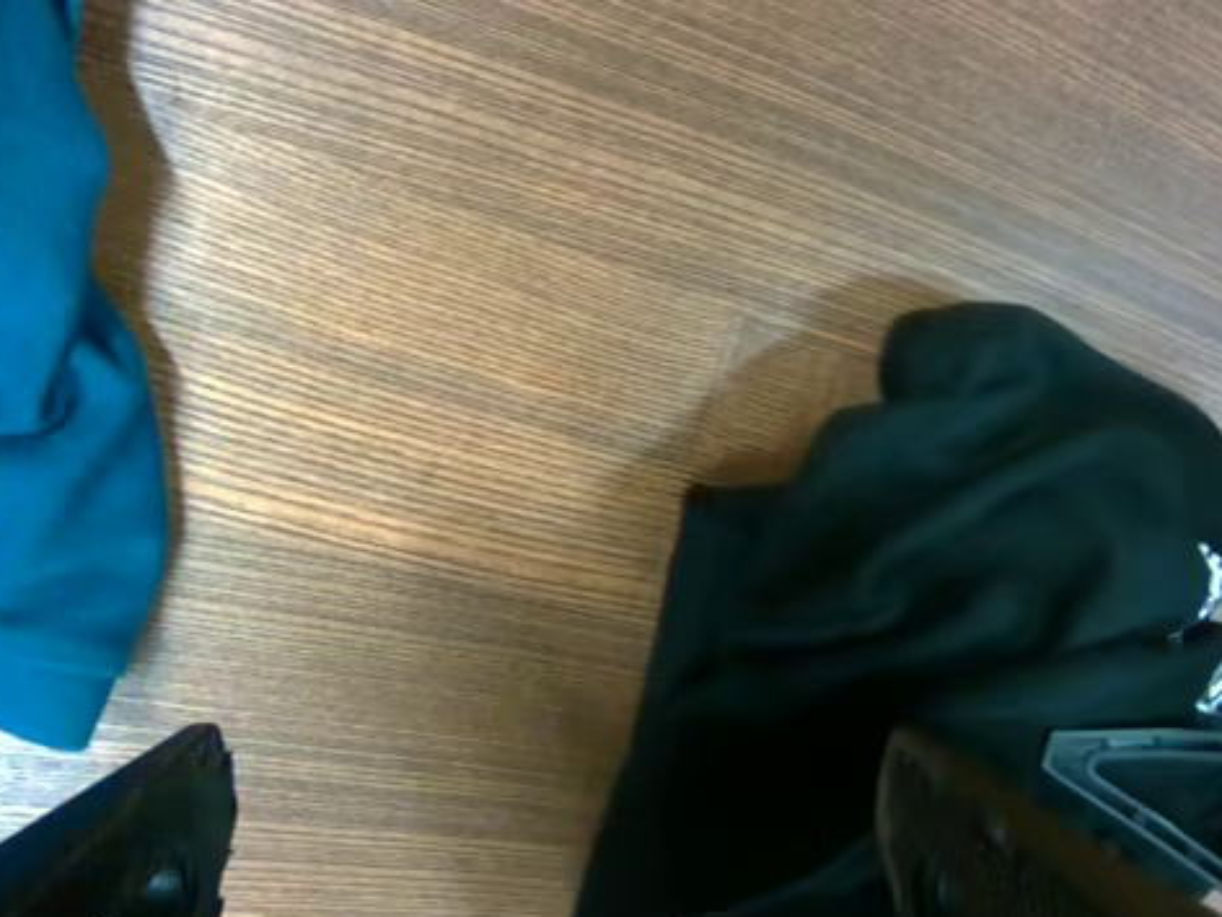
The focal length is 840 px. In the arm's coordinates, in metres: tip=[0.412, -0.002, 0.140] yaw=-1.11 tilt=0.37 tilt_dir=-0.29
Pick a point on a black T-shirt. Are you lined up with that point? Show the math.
Black T-shirt: at (948, 597)
Going straight down, the gripper lands at: (423, 485)
Offset right in the picture ≈ 0.148 m
Offset up in the picture ≈ -0.031 m
Picture right, in the arm's axes = (cos(yaw), sin(yaw)) = (cos(-1.11), sin(-1.11)) = (0.445, -0.896)
Picture up, in the arm's axes = (-sin(yaw), cos(yaw)) = (0.896, 0.445)
Move = offset right · picture right + offset up · picture up = 0.148 · (0.445, -0.896) + (-0.031) · (0.896, 0.445) = (0.038, -0.146) m
Target = tip + move = (0.412, -0.002) + (0.038, -0.146) = (0.450, -0.148) m
Distance to move = √(0.038² + (-0.146)²) = 0.151 m
Lined up (within 0.02 m)? 0.151 ≥ 0.02, so no
